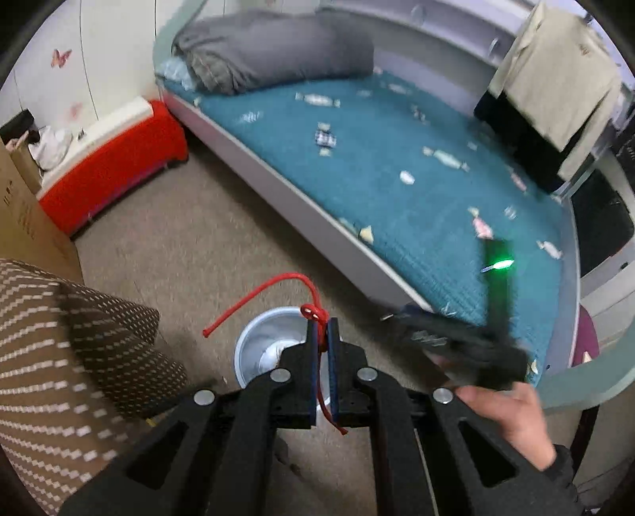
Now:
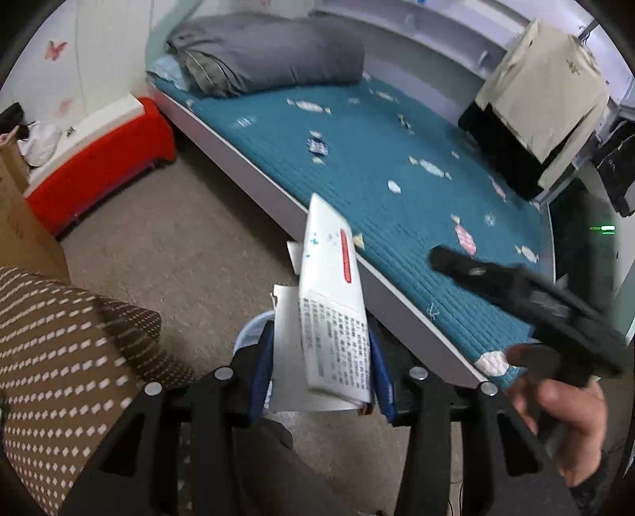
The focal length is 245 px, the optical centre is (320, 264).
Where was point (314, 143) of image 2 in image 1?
[322, 136]
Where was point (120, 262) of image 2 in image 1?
[133, 261]
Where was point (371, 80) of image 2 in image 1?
[382, 73]
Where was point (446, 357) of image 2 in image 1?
hidden
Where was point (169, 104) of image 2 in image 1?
[177, 105]
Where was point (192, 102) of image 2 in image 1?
[199, 100]
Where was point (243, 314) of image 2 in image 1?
[252, 312]
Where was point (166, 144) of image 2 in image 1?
[178, 144]
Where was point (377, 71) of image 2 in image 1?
[387, 64]
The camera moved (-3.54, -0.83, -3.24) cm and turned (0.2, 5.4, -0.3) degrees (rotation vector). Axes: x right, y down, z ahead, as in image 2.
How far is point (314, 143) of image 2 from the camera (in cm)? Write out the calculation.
In image 1: (322, 136)
Lens distortion: too large to triangulate
Depth ≈ 67.5 cm
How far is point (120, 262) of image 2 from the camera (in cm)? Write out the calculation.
In image 1: (133, 261)
Lens distortion: too large to triangulate
Depth ≈ 76.8 cm
